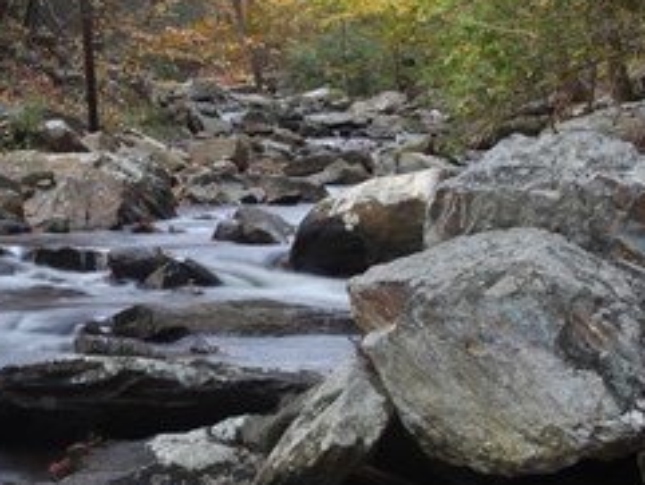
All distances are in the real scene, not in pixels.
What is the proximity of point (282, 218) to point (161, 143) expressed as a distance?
640 centimetres

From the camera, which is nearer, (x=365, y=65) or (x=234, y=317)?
(x=234, y=317)

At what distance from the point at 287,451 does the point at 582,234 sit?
1.78m

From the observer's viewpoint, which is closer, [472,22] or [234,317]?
[234,317]

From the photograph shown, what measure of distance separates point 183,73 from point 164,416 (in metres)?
25.4

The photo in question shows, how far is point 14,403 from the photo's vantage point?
639 cm

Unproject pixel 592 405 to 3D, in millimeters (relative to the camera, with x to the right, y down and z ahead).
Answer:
(902, 549, 4948)

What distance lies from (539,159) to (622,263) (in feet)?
2.84

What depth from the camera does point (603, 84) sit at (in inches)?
539

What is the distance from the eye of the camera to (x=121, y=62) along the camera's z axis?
2160 cm

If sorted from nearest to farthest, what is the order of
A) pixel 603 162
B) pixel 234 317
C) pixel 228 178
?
pixel 603 162 → pixel 234 317 → pixel 228 178

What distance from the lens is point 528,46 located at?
10918 millimetres

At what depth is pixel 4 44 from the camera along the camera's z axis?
20959 millimetres

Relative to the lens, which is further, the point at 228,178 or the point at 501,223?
the point at 228,178

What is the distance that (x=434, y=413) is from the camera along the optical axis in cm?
516

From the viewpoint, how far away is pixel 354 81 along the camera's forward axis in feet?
105

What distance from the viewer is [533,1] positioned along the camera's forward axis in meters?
10.8

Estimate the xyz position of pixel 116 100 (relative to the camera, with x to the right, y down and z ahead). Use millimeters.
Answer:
(-3072, -2123, 20544)

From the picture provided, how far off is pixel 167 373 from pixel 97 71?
14.9m

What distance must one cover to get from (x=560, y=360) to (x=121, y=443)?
2.14 meters

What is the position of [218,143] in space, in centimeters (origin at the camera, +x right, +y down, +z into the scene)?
(-144, -137, 1917)

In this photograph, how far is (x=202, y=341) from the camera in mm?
8232

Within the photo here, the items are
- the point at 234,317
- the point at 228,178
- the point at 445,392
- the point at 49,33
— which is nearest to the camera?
the point at 445,392
